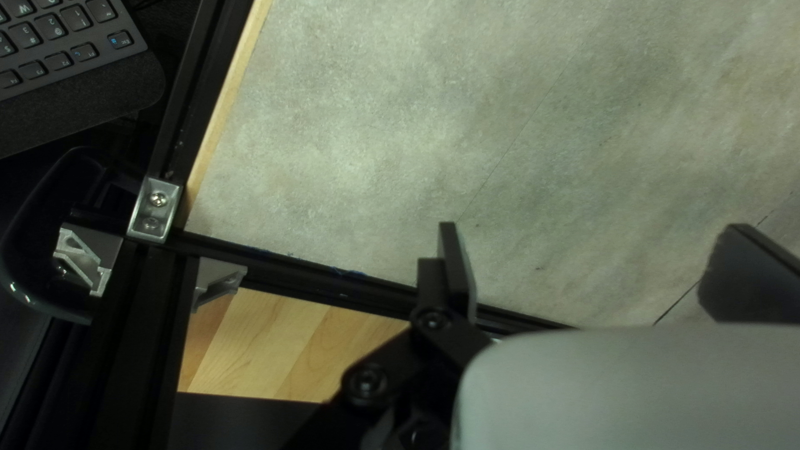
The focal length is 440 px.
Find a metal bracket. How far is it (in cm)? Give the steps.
Location: (156, 209)
Opposite edges: (145, 239), (164, 181)
Size in pixels = √((164 - 145)² + (239 - 181)²) = 61 px
Physical size ≈ 3.4 cm
Distance from the camera = focal length · physical size / size in pixels = 440 · 3.4 / 61 = 24.5 cm
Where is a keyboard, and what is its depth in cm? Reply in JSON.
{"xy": [66, 42], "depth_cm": 33.1}
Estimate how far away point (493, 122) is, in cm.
28.4
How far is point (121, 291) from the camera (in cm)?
21.2
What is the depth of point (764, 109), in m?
0.34
